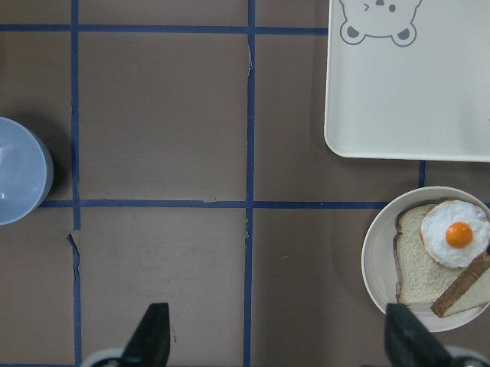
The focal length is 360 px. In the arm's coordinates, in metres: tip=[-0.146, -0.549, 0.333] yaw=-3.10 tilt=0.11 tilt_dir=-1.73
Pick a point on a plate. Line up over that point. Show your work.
Plate: at (378, 259)
Going straight down, the gripper lands at: (253, 224)
Error right in the image ≈ 0.173 m
Error up in the image ≈ -0.052 m
Image right, in the arm's axes = (cos(yaw), sin(yaw)) = (cos(-3.10), sin(-3.10)) = (-0.999, -0.042)
Image up, in the arm's axes = (-sin(yaw), cos(yaw)) = (0.042, -0.999)
Move = error right × image right + error up × image up = 0.173 × (-0.999, -0.042) + (-0.052) × (0.042, -0.999) = (-0.175, 0.045) m
New position = tip + move = (-0.146, -0.549) + (-0.175, 0.045) = (-0.321, -0.504) m
Length of the move = √((-0.175)² + 0.045²) = 0.181 m
Lined up to begin with (within 0.02 m)? 0.181 ≥ 0.02, so no
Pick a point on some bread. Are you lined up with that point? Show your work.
Bread: at (468, 292)
Going straight down, the gripper lands at: (253, 224)
Error right in the image ≈ 0.278 m
Error up in the image ≈ -0.091 m
Image right, in the arm's axes = (cos(yaw), sin(yaw)) = (cos(-3.10), sin(-3.10)) = (-0.999, -0.042)
Image up, in the arm's axes = (-sin(yaw), cos(yaw)) = (0.042, -0.999)
Move = error right × image right + error up × image up = 0.278 × (-0.999, -0.042) + (-0.091) × (0.042, -0.999) = (-0.282, 0.079) m
New position = tip + move = (-0.146, -0.549) + (-0.282, 0.079) = (-0.428, -0.470) m
Length of the move = √((-0.282)² + 0.079²) = 0.293 m
Lined up (within 0.02 m)? 0.293 ≥ 0.02, so no
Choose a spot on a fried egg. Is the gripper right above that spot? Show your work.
Fried egg: at (455, 228)
Going straight down, the gripper lands at: (253, 224)
Error right in the image ≈ 0.266 m
Error up in the image ≈ -0.008 m
Image right, in the arm's axes = (cos(yaw), sin(yaw)) = (cos(-3.10), sin(-3.10)) = (-0.999, -0.042)
Image up, in the arm's axes = (-sin(yaw), cos(yaw)) = (0.042, -0.999)
Move = error right × image right + error up × image up = 0.266 × (-0.999, -0.042) + (-0.008) × (0.042, -0.999) = (-0.266, -0.003) m
New position = tip + move = (-0.146, -0.549) + (-0.266, -0.003) = (-0.412, -0.552) m
Length of the move = √((-0.266)² + (-0.003)²) = 0.266 m
Lined up (within 0.02 m)? 0.266 ≥ 0.02, so no
